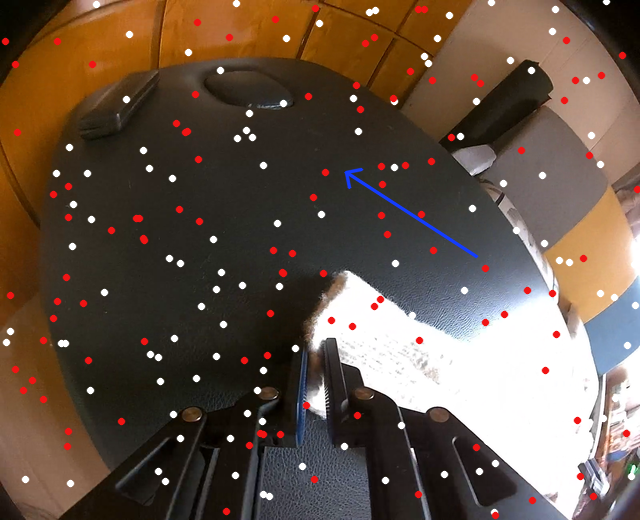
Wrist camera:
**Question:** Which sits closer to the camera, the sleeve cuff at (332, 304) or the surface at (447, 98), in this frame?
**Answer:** The sleeve cuff at (332, 304) is nearer the lens.

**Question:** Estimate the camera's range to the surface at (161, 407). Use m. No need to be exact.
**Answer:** About 0.09 m.

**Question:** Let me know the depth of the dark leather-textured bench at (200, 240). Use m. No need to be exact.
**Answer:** Its depth is about 0.14 m.

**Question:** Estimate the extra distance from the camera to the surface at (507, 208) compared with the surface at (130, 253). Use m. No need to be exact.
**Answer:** It's 0.43 m farther away.

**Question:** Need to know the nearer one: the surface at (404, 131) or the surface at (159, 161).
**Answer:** That's the surface at (159, 161).

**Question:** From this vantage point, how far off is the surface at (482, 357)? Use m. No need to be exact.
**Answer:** The camera is 0.17 m from the surface at (482, 357).

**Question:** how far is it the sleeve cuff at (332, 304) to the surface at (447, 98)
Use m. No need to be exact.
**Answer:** It comes to 1.16 m.

